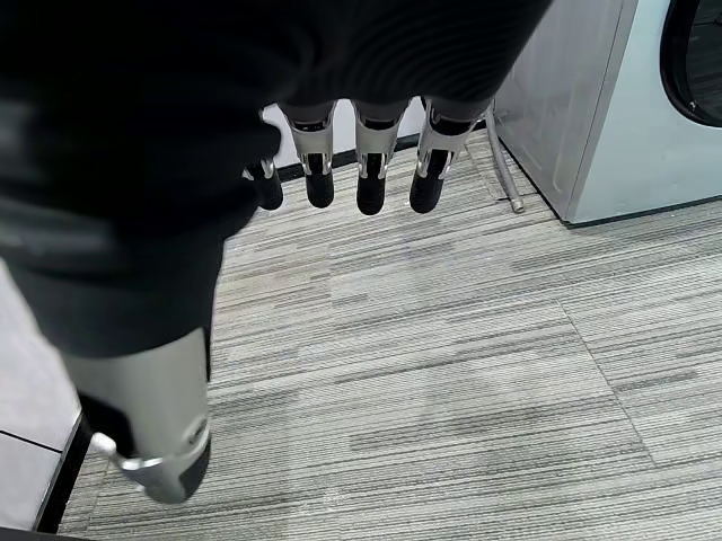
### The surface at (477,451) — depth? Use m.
0.550

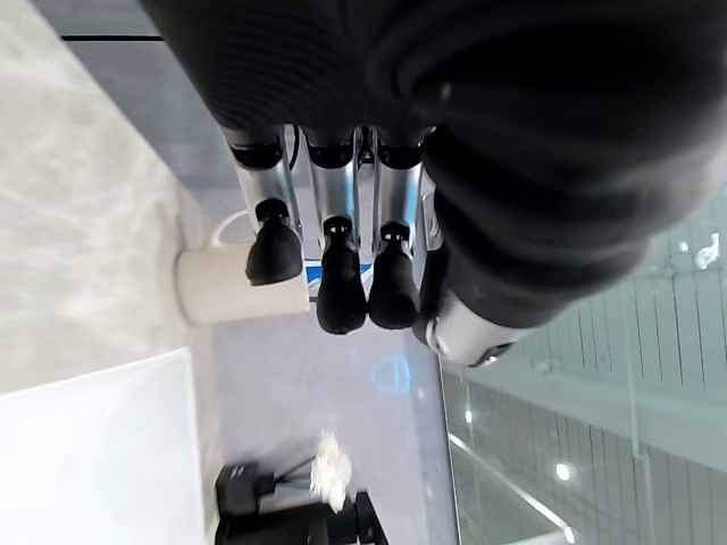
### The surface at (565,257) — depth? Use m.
0.066

